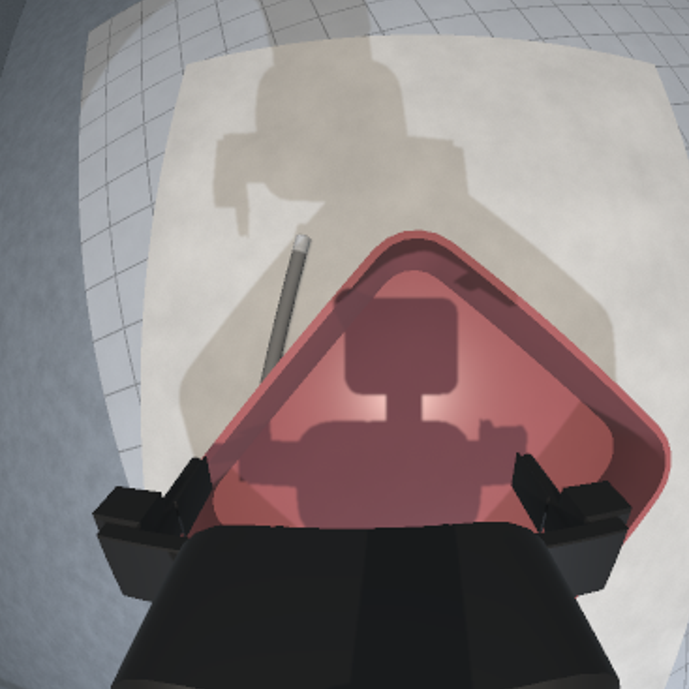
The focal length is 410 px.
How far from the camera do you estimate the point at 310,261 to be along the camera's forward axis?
0.813 ft

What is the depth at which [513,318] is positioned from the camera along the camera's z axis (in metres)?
0.19

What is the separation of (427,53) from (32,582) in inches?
69.86

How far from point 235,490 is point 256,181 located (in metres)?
0.20

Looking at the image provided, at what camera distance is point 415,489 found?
22.6 centimetres

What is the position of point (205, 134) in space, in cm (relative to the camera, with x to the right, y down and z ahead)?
(-10.6, -15.5, 26.8)

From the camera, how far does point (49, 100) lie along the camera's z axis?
115.8cm

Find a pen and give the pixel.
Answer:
[286, 305]

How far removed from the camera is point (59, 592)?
987mm

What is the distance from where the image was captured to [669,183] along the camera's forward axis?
0.22 m

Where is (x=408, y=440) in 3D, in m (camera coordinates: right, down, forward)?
(0.036, 0.055, 0.229)

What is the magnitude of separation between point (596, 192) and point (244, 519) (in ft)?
1.02

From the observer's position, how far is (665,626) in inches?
7.51

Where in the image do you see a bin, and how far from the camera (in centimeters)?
(427, 408), 22.8 centimeters

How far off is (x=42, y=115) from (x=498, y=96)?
177.2 cm

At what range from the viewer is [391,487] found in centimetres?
22.8
